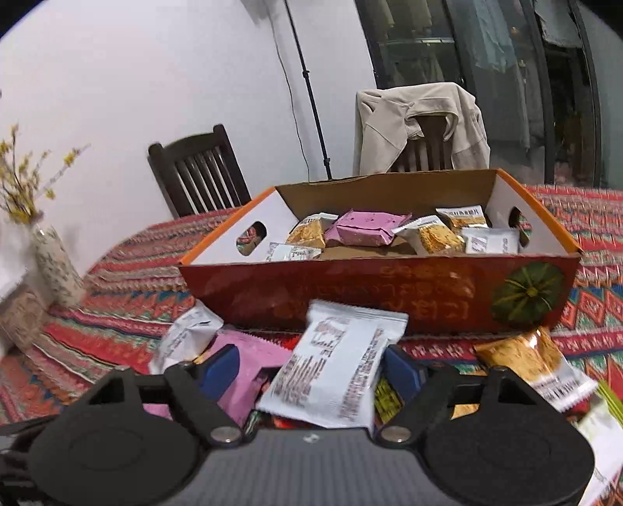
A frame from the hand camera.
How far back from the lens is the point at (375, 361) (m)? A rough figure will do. 0.13 metres.
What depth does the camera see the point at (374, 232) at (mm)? 322 millimetres.
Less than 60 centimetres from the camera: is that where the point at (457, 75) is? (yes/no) No.
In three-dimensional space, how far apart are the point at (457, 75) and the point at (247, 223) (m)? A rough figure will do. 1.87 metres.
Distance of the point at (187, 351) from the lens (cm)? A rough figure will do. 21 centimetres.
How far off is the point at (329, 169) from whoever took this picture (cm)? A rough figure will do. 169 centimetres.
